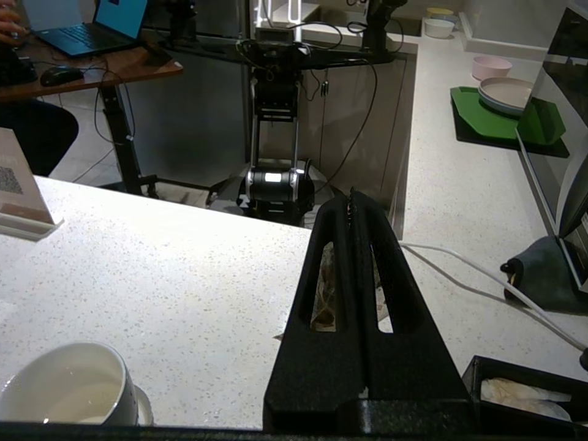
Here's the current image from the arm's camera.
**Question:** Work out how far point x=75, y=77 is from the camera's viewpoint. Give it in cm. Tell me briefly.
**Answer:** The camera is separated from point x=75, y=77 by 119.7 cm.

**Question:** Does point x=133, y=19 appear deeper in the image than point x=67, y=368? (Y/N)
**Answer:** Y

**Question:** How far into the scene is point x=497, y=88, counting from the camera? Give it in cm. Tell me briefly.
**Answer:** The range from the camera to point x=497, y=88 is 98.7 cm.

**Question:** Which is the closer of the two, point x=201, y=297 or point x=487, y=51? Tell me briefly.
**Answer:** Between point x=201, y=297 and point x=487, y=51, the lens is nearest to point x=201, y=297.

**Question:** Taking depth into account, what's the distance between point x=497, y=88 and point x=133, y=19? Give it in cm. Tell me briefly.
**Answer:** Point x=133, y=19 lies at a distance from point x=497, y=88 of about 121.3 cm.

